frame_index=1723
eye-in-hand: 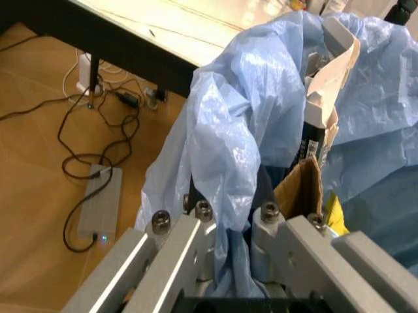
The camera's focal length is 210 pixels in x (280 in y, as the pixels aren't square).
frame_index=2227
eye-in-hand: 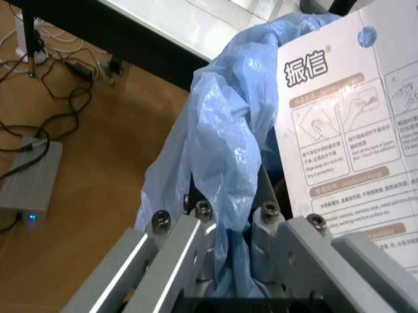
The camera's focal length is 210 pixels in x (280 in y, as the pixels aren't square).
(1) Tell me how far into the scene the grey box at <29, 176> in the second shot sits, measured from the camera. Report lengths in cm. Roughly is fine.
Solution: 78 cm
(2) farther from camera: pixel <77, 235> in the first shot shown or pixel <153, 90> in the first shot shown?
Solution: pixel <153, 90> in the first shot shown
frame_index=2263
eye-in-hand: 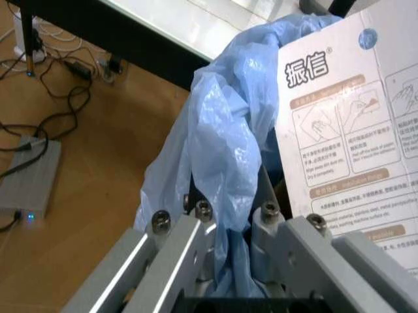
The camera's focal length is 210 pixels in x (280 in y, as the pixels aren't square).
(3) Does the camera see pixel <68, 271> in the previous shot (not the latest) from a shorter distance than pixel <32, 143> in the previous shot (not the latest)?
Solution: yep
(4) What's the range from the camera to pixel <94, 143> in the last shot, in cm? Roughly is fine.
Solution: 101 cm
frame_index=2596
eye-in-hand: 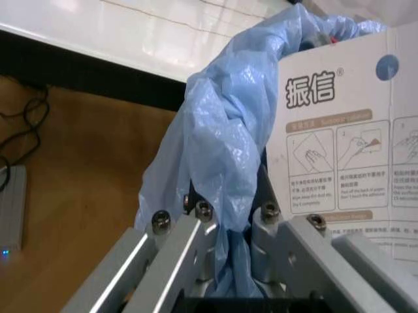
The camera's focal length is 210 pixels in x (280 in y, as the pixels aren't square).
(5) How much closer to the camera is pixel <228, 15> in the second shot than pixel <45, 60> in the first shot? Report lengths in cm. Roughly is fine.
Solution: 88 cm
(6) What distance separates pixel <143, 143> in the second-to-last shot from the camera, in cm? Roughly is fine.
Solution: 115 cm
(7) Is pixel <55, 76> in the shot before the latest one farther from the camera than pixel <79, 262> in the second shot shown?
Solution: yep
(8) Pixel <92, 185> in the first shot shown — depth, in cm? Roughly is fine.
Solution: 89 cm
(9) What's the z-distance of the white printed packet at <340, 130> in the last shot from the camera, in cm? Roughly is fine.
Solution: 11 cm
